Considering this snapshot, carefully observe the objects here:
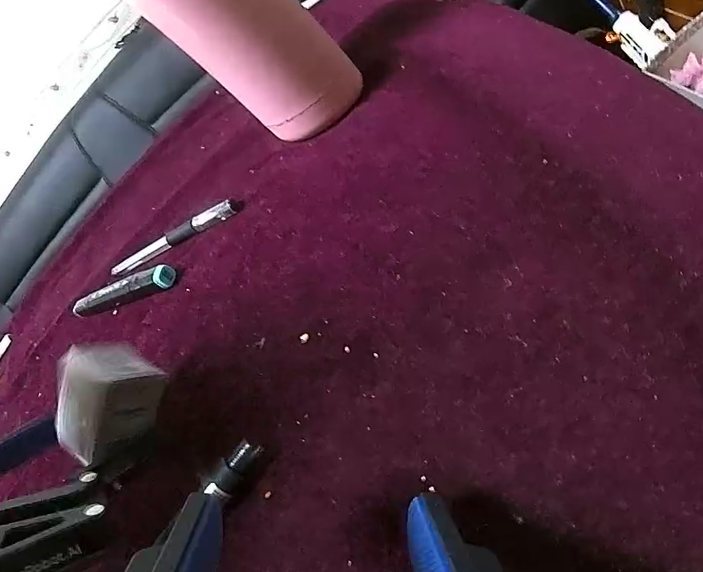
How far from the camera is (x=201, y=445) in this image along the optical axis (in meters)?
0.192

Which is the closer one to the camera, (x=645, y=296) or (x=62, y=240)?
(x=645, y=296)

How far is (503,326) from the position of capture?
5.51 inches

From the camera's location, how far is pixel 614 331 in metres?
0.117

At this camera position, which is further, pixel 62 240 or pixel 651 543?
pixel 62 240

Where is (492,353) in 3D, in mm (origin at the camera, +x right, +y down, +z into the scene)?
(40, 18, 137)

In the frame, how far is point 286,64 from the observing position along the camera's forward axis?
9.88 inches

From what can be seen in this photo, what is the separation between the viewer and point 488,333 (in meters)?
0.141

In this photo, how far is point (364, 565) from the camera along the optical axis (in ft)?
0.396

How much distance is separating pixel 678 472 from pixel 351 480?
0.093 metres

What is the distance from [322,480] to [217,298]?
0.423 feet

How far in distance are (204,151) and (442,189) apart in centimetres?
26.8

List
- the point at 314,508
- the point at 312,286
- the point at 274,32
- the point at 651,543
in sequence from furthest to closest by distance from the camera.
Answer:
1. the point at 274,32
2. the point at 312,286
3. the point at 314,508
4. the point at 651,543

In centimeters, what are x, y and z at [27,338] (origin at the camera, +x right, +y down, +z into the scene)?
(-36.8, 4.5, 47.6)

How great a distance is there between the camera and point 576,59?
185 mm

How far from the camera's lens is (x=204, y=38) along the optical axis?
0.234 meters

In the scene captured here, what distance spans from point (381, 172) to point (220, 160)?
17.5 centimetres

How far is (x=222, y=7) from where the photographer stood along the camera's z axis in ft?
0.723

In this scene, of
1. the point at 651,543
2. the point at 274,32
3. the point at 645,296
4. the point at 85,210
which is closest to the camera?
the point at 651,543

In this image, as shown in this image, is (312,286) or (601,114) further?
(312,286)

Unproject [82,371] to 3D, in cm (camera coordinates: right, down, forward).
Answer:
(-11.5, 3.3, 18.7)

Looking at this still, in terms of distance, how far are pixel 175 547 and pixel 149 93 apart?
4.418 ft

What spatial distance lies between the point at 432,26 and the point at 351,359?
8.54 inches
